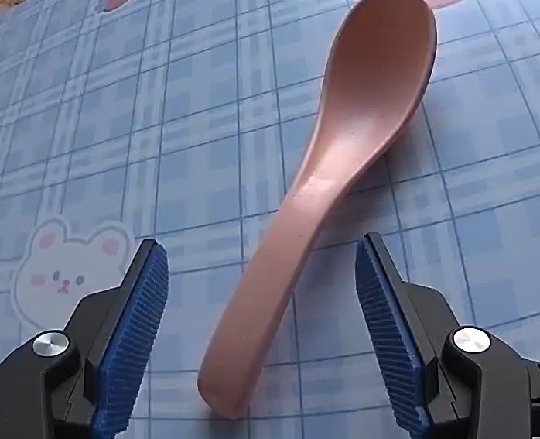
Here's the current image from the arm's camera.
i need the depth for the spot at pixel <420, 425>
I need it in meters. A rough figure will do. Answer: 0.07
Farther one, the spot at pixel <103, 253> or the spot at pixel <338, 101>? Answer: spot at pixel <103, 253>
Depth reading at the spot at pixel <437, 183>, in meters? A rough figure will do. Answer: 0.14
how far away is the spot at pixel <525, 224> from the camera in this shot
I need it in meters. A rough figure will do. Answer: 0.13
